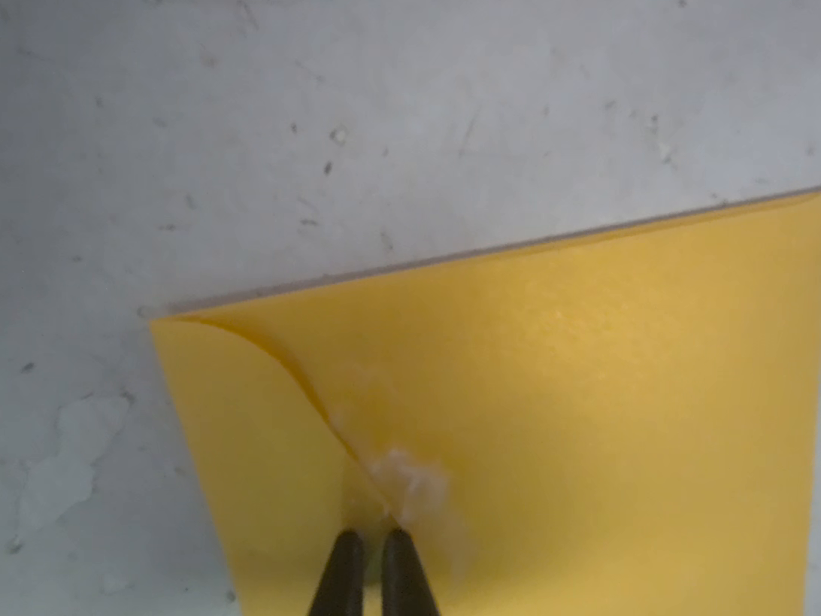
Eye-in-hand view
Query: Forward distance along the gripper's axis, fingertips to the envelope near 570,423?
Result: 0.006 metres.
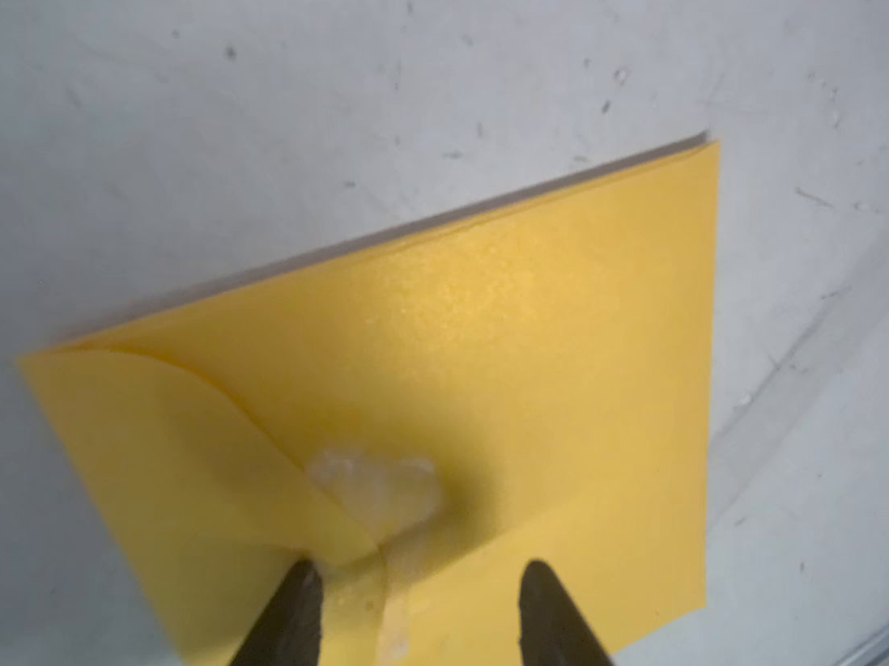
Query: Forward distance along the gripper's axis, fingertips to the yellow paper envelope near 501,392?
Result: 0.017 metres.
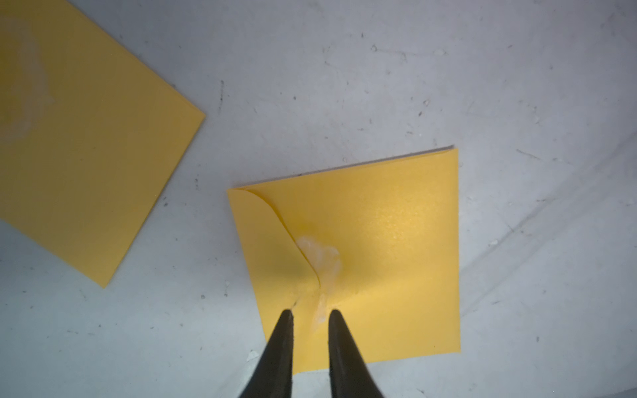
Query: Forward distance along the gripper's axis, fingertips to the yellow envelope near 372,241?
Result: 0.030 metres.
